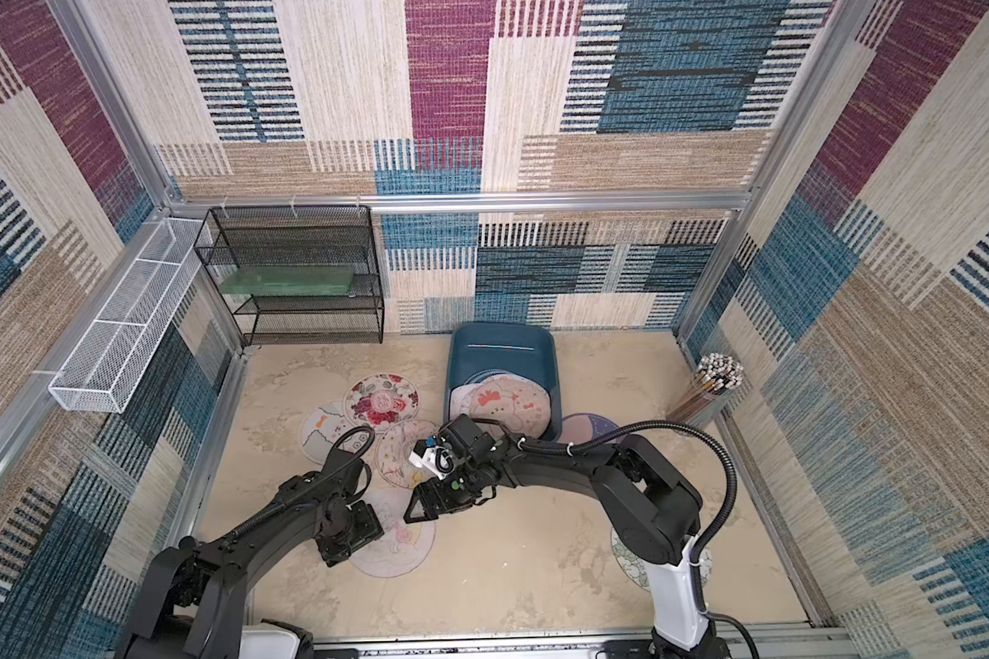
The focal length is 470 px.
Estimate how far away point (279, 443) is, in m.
1.037
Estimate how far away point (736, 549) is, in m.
0.878
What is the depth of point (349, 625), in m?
0.803
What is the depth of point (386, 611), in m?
0.815
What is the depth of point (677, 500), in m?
0.550
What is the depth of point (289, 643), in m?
0.631
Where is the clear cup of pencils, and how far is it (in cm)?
(718, 374), 90.1 cm
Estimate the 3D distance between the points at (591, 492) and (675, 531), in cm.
10.5
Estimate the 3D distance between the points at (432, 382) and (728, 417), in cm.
70.3
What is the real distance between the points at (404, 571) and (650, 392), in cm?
70.8
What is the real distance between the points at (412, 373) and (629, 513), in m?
0.720
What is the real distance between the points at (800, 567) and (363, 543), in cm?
82.6
